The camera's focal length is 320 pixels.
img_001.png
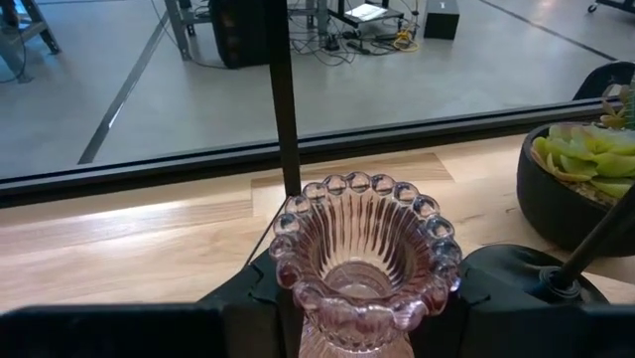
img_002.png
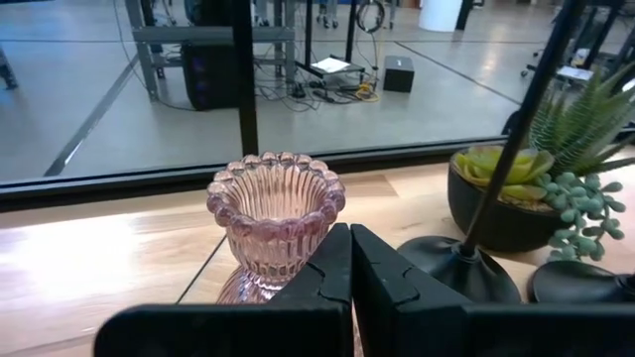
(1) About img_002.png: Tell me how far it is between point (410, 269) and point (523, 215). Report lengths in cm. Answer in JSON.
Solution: {"estimate_cm": 19.4}
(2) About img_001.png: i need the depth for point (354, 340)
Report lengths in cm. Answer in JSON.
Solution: {"estimate_cm": 6.6}
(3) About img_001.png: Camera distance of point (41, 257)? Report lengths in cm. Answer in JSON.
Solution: {"estimate_cm": 23.0}
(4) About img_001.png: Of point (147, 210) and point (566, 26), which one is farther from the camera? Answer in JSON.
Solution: {"estimate": "point (566, 26)"}
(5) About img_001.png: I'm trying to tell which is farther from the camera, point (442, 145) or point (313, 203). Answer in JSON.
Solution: {"estimate": "point (442, 145)"}
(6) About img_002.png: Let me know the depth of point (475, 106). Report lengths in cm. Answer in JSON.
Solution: {"estimate_cm": 300.9}
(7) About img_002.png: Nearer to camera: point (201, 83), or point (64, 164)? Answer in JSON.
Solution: {"estimate": "point (64, 164)"}
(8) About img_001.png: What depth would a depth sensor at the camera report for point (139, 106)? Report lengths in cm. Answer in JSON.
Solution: {"estimate_cm": 205.9}
